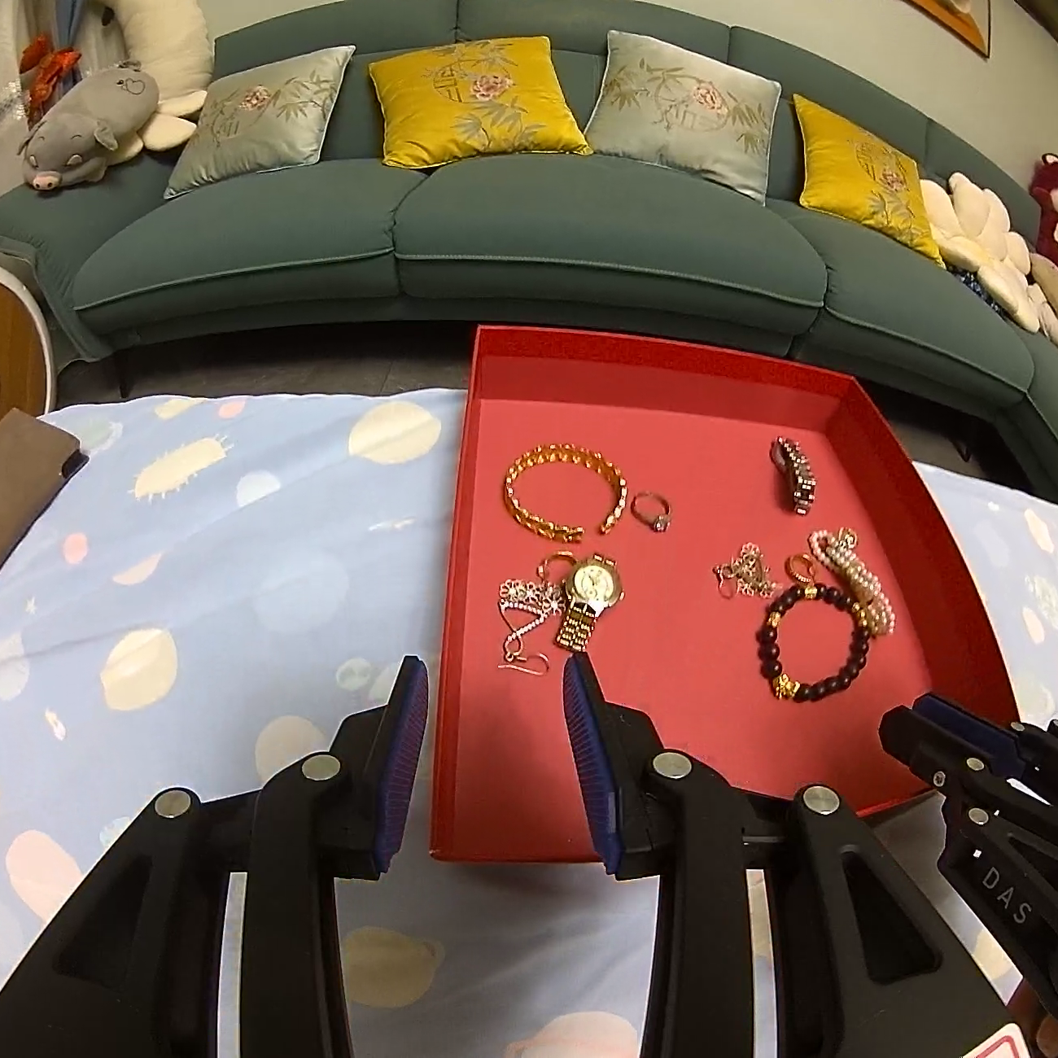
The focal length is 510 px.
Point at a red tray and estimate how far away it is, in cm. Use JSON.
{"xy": [686, 420], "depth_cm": 28.3}
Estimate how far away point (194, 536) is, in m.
0.221
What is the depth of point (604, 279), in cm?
66.3
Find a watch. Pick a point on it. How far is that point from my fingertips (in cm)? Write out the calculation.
Where the fingertips would meet: pixel (495, 678), depth ≈ 13.1 cm
Watch: pixel (591, 585), depth ≈ 19.7 cm
Ahead = object depth − fingertip depth = 19.7 − 13.1 = 6.6 cm
Right of the fingertips ≈ 3.8 cm
Down from the fingertips ≈ -2.0 cm
Total distance = √(ahead² + right² + down²) = √(6.6² + 3.8² + (-2.0)²) = 7.9 cm
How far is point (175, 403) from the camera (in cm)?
29.5
